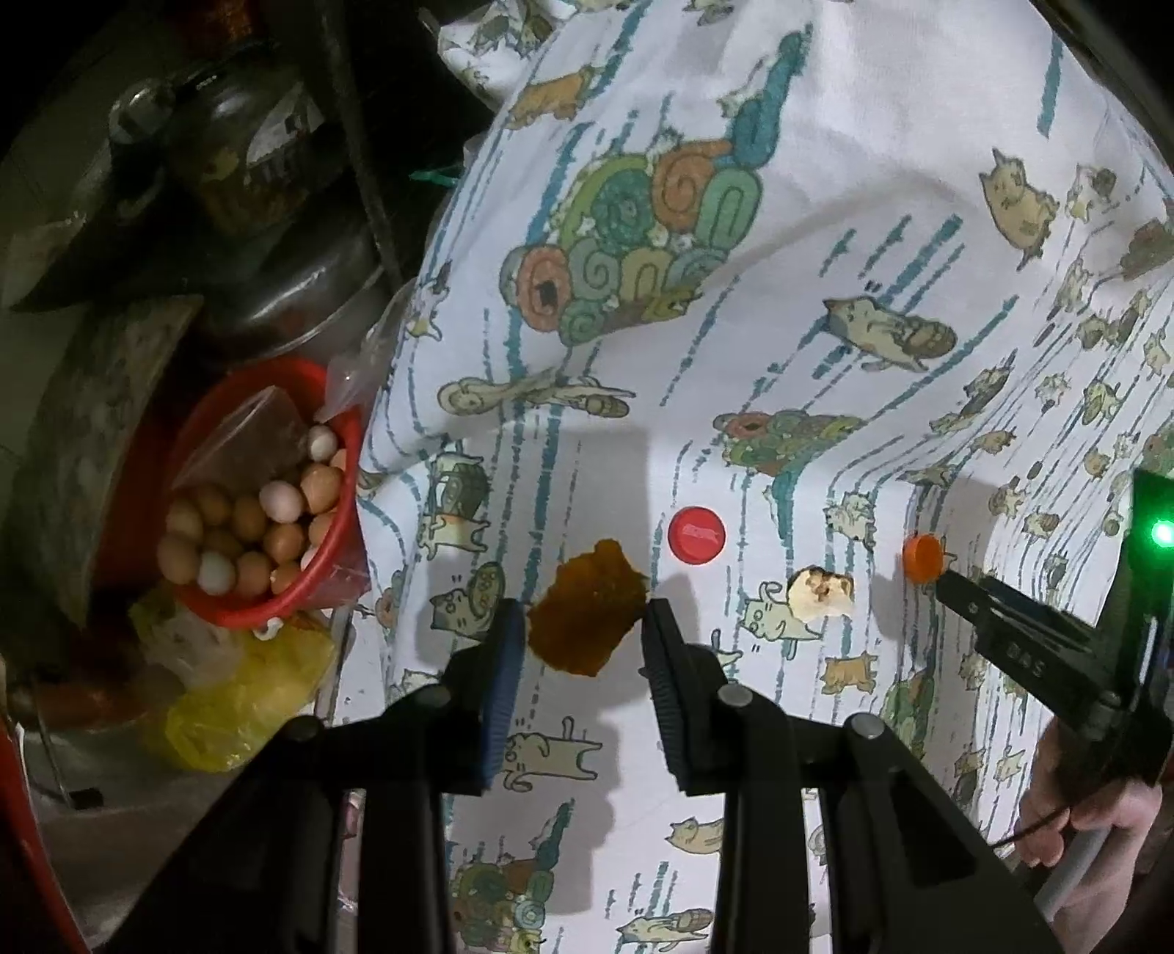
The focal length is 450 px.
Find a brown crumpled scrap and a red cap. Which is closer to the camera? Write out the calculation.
Brown crumpled scrap: pixel (587, 607), depth ≈ 12.5 cm
Red cap: pixel (695, 533), depth ≈ 23.3 cm
Depths: 12.5 < 23.3
Closer to the camera: brown crumpled scrap
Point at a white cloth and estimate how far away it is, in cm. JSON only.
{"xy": [843, 183], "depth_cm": 7.1}
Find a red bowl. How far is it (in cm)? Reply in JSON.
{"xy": [293, 595], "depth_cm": 28.1}
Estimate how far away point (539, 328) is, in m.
0.126
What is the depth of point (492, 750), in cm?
7.2
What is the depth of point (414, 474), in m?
0.230
